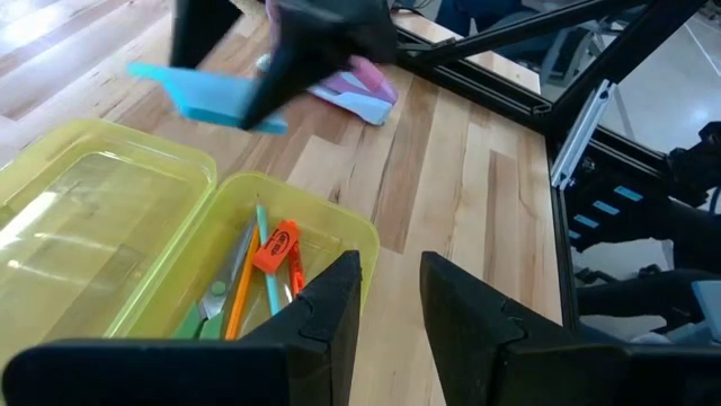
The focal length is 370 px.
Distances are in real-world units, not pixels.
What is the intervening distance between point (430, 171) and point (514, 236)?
11.9cm

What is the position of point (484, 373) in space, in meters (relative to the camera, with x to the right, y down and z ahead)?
(0.022, 0.030, 0.064)

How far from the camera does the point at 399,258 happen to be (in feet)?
1.15

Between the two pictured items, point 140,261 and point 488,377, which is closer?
point 488,377

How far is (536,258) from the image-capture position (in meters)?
0.41

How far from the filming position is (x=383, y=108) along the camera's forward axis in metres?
0.42

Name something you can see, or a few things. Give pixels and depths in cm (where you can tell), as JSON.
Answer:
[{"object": "tray", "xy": [337, 244]}, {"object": "red marker", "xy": [296, 270], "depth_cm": 30.3}]

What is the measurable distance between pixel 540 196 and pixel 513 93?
7.36 inches

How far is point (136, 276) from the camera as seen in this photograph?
0.27 m

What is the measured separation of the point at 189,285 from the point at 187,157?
126 millimetres

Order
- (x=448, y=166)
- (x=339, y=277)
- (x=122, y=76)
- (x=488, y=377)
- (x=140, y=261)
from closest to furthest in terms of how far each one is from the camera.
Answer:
(x=488, y=377), (x=339, y=277), (x=140, y=261), (x=122, y=76), (x=448, y=166)

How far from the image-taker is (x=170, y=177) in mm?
320

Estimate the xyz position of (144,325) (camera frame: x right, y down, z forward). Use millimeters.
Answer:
(-153, 83, 253)

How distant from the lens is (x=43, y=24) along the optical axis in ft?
1.21

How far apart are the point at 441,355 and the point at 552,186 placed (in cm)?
46.8

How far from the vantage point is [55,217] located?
0.897 ft

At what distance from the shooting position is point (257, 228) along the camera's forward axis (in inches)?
12.49
